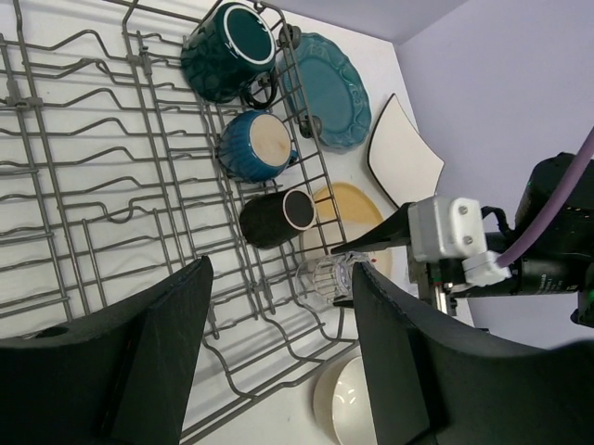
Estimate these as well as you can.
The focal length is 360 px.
Input: From the blue mug seen at (254, 153), is the dark green mug seen at (227, 53) down or up in the frame?
Output: Up.
Input: The teal plate seen at (335, 90) is the target. Does the blue mug seen at (254, 153) need to go farther from the camera or closer to it to reach it? Answer with one word.
Output: Farther.
Input: In terms of width, is the blue mug seen at (254, 153) larger than 2.1 inches?
Output: Yes.
Input: In the camera view, which way is the teal plate seen at (335, 90) from the dark green mug seen at (227, 53): left or right?
Output: Right.
Input: With respect to the camera, is the dark green mug seen at (227, 53) moved farther or closer when it's brought to the teal plate seen at (335, 90)?
Output: Farther.
